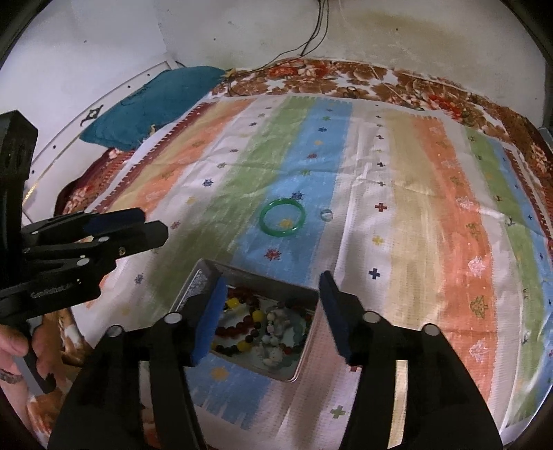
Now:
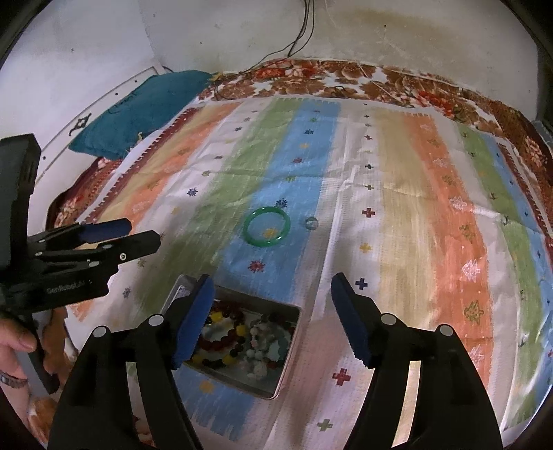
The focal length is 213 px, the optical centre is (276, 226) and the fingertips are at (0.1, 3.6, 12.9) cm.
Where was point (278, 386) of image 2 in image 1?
[296, 372]
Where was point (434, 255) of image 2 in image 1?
[442, 251]
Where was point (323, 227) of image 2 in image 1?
[337, 219]
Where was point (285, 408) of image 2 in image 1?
[299, 395]
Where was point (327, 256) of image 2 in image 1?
[341, 246]
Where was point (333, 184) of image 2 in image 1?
[346, 179]
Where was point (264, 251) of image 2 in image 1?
[280, 241]
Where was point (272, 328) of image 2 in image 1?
[288, 314]
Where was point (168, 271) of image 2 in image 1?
[184, 258]
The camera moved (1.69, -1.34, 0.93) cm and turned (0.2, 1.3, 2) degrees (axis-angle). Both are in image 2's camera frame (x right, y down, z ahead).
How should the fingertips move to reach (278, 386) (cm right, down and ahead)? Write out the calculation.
Same point in image 1: (296, 372)
Lens distortion: too large to triangulate
Depth by eye ≈ 14.1 cm
Right of the camera ≈ 0.2 cm
Down from the camera ≈ 13.4 cm
Offset = (right, down, depth) − fingertips = (0.2, 13.4, 14.1) − (0.1, 3.6, 12.9) = (0.1, 9.8, 1.2) cm
Between the fingers? no
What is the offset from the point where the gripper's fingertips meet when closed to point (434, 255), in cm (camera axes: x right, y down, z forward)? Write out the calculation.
Same point in image 1: (442, 251)
Lens distortion: too large to triangulate
Depth by eye ≈ 24.5 cm
Right of the camera ≈ 23.0 cm
Down from the camera ≈ 4.3 cm
Offset = (right, down, depth) − fingertips = (23.0, 4.3, 24.5) − (0.1, 3.6, 12.9) = (22.9, 0.7, 11.6) cm
Between the fingers? no
